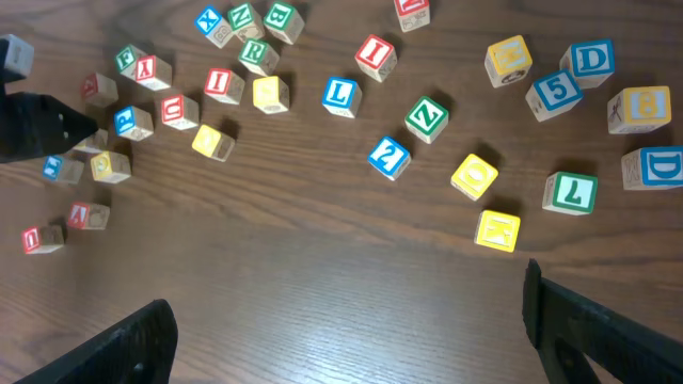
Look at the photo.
Along the image's vertical axis, the yellow-topped cube at (508, 62) is displaced from the green-lettered cube at (570, 187) in this direction: up.
Sliding the yellow cube at (498, 224) over to the yellow-topped cube at (508, 62) would move it in the image in this vertical direction: up.
To avoid the yellow cube at (498, 224), the gripper should sidestep left.
From the green-lettered cube at (570, 187), the jaws are off to the left as seen in the photo.
